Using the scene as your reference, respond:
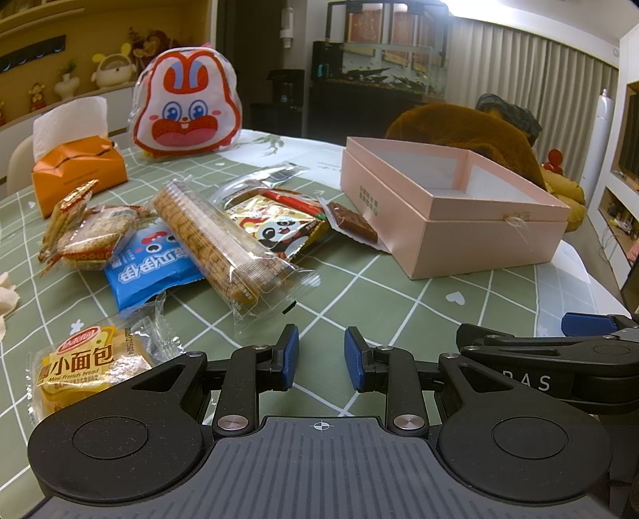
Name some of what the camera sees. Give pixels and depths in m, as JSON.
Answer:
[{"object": "blue packet", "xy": [150, 266], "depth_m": 0.196}, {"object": "orange tissue pack", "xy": [78, 170], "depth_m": 0.307}, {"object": "wrapped round cake", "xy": [94, 238], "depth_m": 0.184}, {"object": "rabbit-face bag", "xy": [186, 102], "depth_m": 0.430}, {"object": "mini bread pack", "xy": [86, 361], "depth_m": 0.103}, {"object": "yellow panda packet", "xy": [280, 226], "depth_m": 0.236}]

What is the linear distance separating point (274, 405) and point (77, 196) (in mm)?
239

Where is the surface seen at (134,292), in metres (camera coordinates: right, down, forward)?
(-0.126, 0.019, 0.175)

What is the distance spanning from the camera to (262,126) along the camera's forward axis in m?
2.279

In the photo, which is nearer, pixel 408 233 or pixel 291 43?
pixel 408 233

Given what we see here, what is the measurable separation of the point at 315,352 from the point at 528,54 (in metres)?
4.964

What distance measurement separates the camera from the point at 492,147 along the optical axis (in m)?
0.598

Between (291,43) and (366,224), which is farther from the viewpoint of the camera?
(291,43)

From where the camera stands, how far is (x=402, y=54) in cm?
174.4

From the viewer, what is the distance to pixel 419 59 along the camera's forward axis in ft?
5.522

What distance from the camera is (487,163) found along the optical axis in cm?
34.9

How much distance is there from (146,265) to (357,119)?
2181 mm

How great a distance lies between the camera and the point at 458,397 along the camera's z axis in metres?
0.069

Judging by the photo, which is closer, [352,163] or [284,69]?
[352,163]

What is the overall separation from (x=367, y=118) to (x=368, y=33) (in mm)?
1346

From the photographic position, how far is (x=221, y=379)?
88mm

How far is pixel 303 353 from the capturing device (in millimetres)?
164

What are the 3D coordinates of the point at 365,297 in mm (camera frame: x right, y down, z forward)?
(31, 23, 205)
